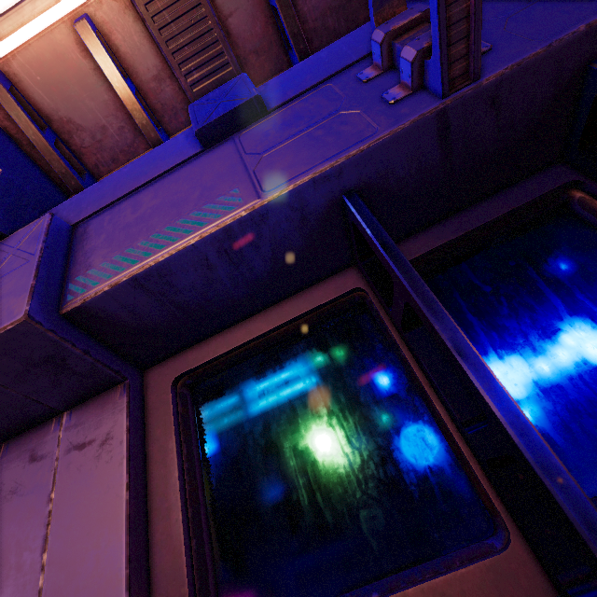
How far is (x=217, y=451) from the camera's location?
159 centimetres

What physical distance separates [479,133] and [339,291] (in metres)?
0.96

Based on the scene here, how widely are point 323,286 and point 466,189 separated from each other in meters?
0.88

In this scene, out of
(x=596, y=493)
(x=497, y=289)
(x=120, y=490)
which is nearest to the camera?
(x=596, y=493)

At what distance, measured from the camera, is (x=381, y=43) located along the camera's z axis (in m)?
1.38

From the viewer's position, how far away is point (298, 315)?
63.7 inches

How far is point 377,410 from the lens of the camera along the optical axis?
1428 mm

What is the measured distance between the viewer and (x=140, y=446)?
1.51 metres

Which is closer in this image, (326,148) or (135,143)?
(326,148)

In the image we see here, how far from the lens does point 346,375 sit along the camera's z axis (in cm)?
156

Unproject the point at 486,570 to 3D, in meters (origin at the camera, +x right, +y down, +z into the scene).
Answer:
(0.59, 0.86, 0.94)

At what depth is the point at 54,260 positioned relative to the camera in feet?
5.11

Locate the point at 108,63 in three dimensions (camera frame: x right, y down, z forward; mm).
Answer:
(-1182, -1461, 1859)

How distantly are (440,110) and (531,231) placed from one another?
85cm

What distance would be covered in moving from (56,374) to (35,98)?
1878 mm

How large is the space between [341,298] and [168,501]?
1285 millimetres

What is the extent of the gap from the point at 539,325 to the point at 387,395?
764 millimetres

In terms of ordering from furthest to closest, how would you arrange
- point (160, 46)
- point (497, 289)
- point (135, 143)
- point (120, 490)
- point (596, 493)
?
point (135, 143), point (160, 46), point (497, 289), point (120, 490), point (596, 493)

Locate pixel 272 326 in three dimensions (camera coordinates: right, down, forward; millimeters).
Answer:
(-141, 151, 1638)

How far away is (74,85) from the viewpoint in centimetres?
200

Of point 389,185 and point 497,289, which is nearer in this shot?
point 389,185

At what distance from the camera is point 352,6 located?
2053 millimetres

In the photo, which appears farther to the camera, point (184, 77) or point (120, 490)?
point (184, 77)
